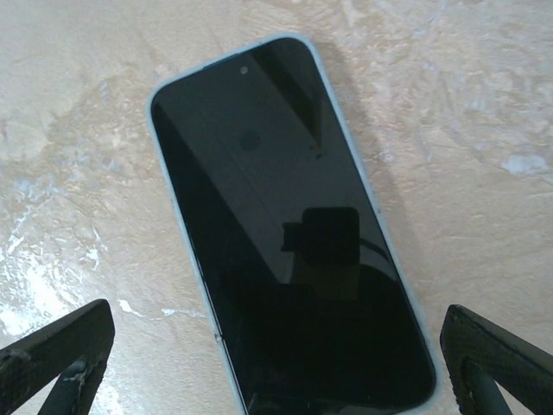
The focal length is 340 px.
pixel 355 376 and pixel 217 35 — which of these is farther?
pixel 217 35

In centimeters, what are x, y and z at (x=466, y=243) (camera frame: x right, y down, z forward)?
(7.4, 1.5, 13.0)

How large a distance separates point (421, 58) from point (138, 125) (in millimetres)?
124

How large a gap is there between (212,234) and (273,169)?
3.5cm

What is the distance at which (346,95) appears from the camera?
14.2 cm

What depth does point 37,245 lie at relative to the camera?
0.494 ft

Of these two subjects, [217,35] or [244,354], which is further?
[217,35]

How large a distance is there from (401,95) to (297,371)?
0.115 meters

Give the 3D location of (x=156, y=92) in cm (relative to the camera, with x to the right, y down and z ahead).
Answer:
(-4.9, -4.7, 14.0)

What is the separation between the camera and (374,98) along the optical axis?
140mm

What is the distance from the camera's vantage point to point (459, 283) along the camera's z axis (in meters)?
0.129

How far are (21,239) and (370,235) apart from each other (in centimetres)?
15.1

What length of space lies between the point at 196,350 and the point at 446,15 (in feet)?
0.565

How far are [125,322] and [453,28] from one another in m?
0.184

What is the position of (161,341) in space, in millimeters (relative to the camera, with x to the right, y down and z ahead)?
(-47, 56, 139)

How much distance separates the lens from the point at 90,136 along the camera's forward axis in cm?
15.3

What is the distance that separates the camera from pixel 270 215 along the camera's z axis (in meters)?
0.130

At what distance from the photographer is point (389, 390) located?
0.119 m

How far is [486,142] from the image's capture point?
0.133 metres

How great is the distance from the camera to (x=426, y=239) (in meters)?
0.132
